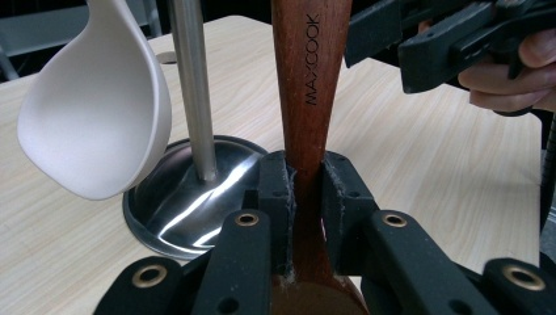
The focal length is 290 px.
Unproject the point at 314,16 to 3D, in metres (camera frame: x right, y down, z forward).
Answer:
(0.009, -0.036, 0.072)

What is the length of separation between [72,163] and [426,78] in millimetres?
168

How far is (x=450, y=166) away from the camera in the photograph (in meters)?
0.32

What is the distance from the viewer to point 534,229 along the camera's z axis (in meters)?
0.27

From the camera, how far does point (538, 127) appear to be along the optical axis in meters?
0.39

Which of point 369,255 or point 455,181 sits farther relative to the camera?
point 455,181

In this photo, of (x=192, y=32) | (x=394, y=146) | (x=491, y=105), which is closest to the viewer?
(x=192, y=32)

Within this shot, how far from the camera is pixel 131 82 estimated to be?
0.430 ft

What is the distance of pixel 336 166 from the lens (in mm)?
87

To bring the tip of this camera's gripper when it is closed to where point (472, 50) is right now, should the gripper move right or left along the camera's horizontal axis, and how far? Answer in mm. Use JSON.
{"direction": "right", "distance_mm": 78}

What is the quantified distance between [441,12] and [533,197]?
0.24m

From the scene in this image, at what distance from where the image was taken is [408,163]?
320 millimetres

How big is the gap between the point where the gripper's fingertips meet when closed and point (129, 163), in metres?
0.08

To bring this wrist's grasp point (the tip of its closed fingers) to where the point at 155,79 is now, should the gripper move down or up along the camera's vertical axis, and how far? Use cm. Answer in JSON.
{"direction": "up", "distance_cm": 3.9}

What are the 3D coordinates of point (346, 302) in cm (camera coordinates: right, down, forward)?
(2.3, 4.9, 9.6)

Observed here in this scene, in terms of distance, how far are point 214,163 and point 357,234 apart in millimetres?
192

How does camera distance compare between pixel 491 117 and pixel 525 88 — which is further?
pixel 491 117

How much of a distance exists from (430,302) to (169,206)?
227mm

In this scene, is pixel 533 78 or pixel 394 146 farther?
pixel 394 146

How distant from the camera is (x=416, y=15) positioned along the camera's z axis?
17.4 centimetres

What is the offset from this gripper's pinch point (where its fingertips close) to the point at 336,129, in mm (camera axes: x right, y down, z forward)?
(63, -43, 244)

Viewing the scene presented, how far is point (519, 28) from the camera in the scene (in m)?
0.13

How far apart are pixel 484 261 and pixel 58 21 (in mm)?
1838

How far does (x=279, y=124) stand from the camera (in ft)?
1.17

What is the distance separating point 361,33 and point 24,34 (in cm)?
172.5

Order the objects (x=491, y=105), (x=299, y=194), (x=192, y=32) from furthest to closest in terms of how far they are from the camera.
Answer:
(x=491, y=105), (x=192, y=32), (x=299, y=194)

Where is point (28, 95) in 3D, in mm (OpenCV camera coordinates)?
(-122, -31, 138)
